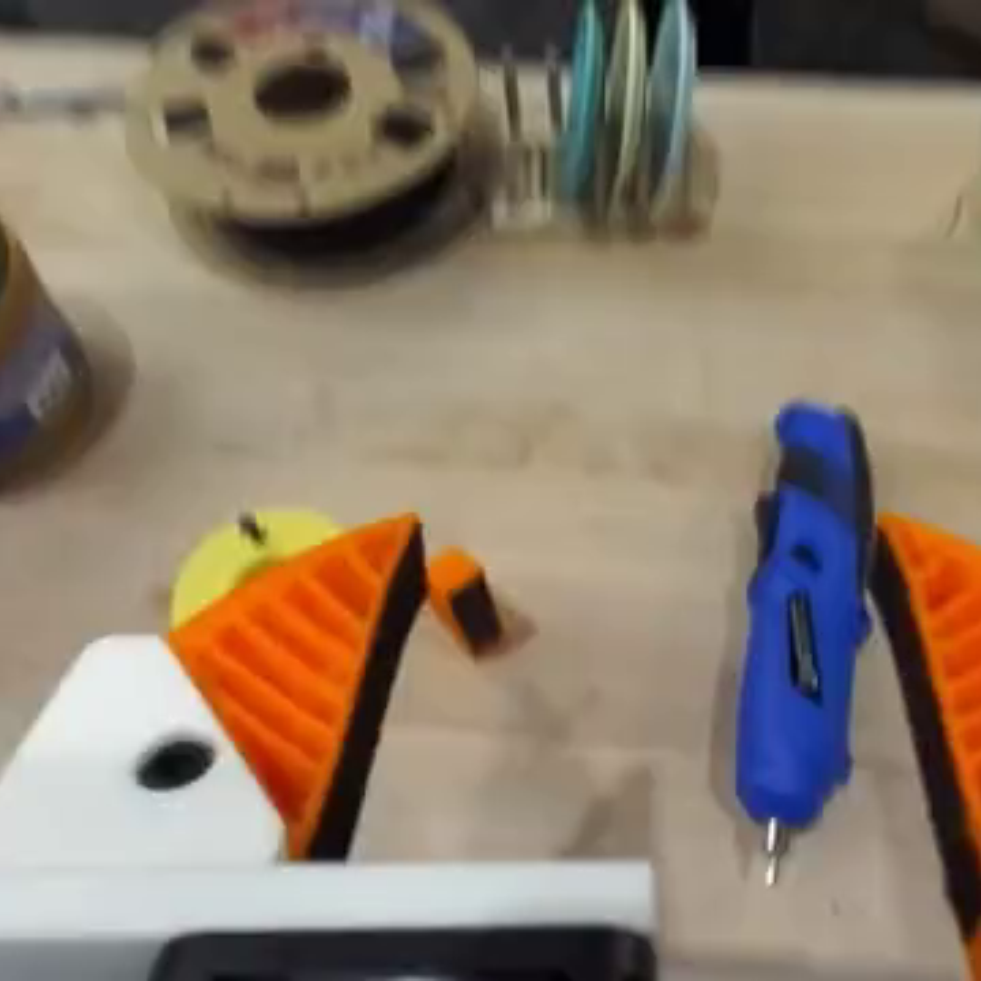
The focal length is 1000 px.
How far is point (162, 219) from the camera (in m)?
0.609
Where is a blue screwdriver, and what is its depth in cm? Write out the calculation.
Pixel: (813, 508)
Opposite edges: (747, 640), (856, 650)
Size in the image = √((856 - 747)² + (650 - 640)²) = 109 px
True size ≈ 4.7 cm
Depth = focal length × true size / size in the image = 1000 × 4.7 / 109 = 43.1 cm
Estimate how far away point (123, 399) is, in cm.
54.2
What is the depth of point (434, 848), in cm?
43.0
